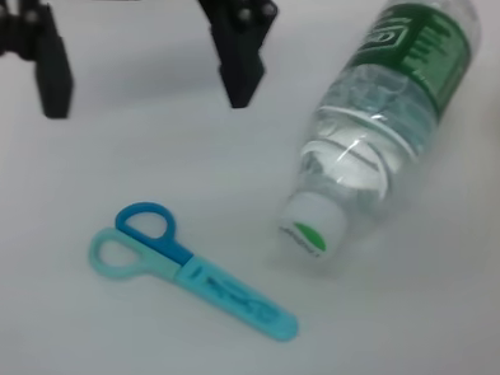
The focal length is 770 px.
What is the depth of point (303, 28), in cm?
50.7
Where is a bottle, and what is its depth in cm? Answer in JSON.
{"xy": [375, 120], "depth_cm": 38.1}
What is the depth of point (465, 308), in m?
0.369
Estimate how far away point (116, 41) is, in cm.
52.2
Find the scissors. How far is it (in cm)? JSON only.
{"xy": [166, 259], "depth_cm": 39.9}
